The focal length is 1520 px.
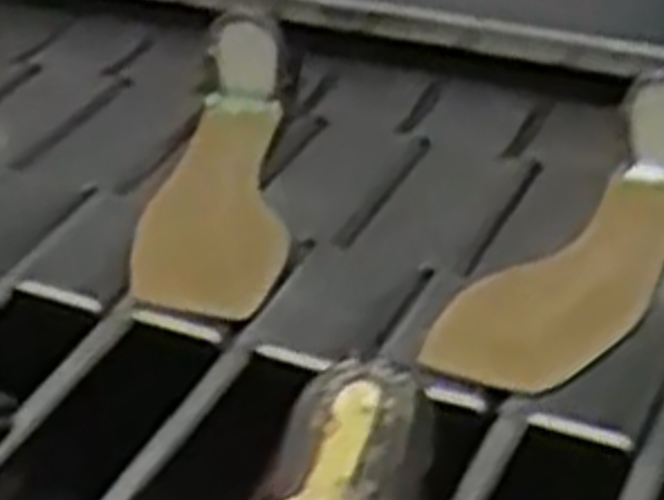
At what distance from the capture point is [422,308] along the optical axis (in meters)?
0.733

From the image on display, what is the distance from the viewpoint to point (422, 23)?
920 mm

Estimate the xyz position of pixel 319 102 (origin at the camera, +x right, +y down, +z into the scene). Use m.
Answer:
(-0.008, -0.085, 0.893)

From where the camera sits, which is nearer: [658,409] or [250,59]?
[658,409]

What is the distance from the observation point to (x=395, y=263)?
2.488ft

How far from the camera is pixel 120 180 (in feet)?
2.690

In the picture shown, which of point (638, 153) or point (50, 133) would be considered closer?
point (638, 153)

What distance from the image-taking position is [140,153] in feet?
2.775

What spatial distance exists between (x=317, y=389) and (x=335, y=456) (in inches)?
1.59

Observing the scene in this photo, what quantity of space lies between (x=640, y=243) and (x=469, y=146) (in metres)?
0.132

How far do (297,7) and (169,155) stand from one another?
170 millimetres

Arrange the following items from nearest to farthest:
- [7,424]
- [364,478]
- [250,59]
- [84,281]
1. [364,478]
2. [7,424]
3. [84,281]
4. [250,59]

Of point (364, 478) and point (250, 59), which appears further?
point (250, 59)

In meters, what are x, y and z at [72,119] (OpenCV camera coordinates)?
(-0.150, -0.076, 0.882)

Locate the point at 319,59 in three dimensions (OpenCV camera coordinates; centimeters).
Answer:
(-0.8, -11.3, 92.1)

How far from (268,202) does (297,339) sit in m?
0.113

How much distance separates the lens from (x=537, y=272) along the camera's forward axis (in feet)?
2.454

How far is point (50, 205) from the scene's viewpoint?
79.8 cm

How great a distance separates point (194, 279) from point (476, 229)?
0.152m

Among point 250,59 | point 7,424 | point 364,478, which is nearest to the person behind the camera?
point 364,478

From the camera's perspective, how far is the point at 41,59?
0.944 metres

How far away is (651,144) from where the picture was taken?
0.787 meters

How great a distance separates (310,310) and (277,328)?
0.023 metres
